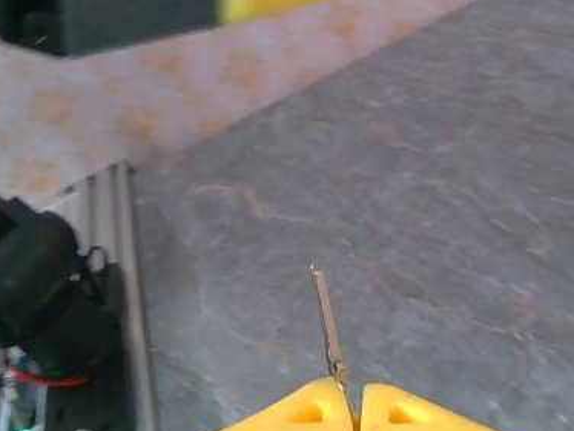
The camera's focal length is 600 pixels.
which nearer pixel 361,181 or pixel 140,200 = pixel 361,181
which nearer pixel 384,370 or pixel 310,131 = pixel 384,370
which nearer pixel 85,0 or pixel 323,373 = pixel 85,0
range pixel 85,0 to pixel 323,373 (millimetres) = 342
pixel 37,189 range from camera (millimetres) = 772
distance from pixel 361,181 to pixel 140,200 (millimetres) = 269
